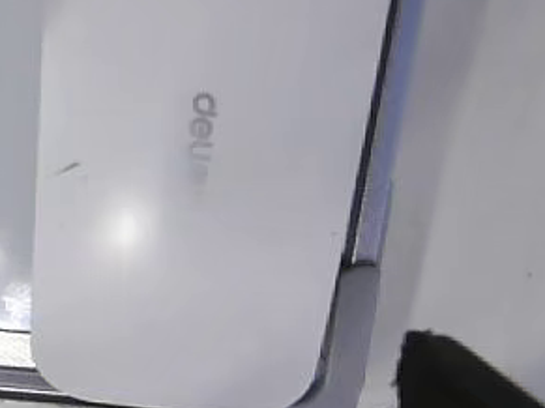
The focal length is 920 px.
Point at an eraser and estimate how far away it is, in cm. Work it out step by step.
Location: (218, 87)
Endpoints: (40, 90), (369, 106)
Apparent size = sqrt((369 - 40)**2 + (106 - 90)**2) = 329 px
Real size ~ 6.3 cm
Distance from the camera = focal length * real size / apparent size = 920 * 6.3 / 329 = 17.6 cm
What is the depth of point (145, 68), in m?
0.174
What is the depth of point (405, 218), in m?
0.224
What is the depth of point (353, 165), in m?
0.182
